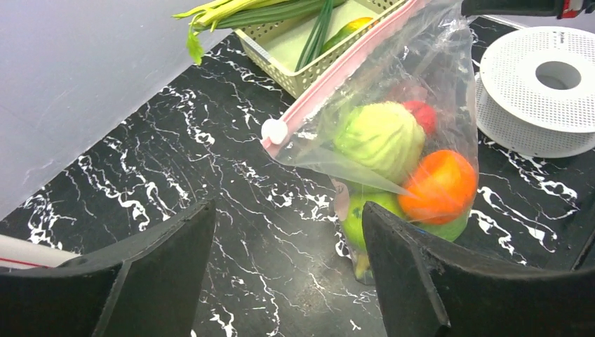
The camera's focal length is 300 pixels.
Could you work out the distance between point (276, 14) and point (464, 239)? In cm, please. 50.4
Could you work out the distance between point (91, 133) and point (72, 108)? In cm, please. 6.4
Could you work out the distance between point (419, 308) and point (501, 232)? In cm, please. 40.4
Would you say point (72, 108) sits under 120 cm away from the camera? Yes.
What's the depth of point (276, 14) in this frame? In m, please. 0.582
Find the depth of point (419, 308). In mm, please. 85
